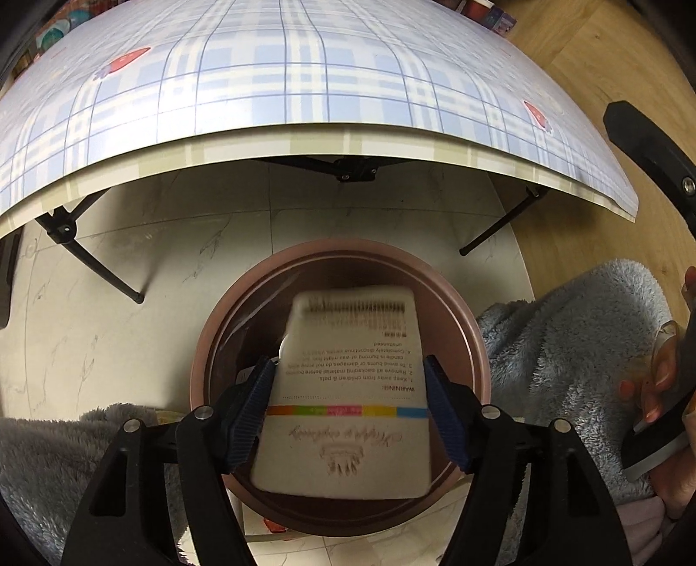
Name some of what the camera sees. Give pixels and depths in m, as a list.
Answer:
- grey fluffy rug (566, 348): 0.181 m
- round pink trash bin (472, 344): 0.231 m
- white printed card (348, 392): 0.103 m

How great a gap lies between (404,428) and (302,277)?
0.552ft

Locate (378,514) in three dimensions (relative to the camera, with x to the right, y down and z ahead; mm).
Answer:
(27, 192, 167)

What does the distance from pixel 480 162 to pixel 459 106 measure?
32 millimetres

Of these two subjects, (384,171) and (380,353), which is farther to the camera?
(384,171)

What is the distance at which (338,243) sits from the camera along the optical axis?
0.227 meters

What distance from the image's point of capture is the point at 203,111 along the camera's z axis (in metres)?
0.072

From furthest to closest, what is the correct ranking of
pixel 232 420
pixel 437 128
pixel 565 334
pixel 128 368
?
pixel 128 368 → pixel 565 334 → pixel 437 128 → pixel 232 420

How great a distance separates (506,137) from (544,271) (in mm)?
795

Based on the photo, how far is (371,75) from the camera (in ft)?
0.279

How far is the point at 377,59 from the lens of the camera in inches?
3.38

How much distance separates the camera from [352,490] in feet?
0.270

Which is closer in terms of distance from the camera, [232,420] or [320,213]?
[232,420]

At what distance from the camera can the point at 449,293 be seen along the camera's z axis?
0.235 metres

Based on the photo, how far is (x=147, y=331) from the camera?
443mm

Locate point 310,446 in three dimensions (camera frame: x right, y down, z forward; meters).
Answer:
(-0.014, 0.062, 0.092)

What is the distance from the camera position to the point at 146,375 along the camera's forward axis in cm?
41.9

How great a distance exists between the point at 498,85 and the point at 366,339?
0.188 m
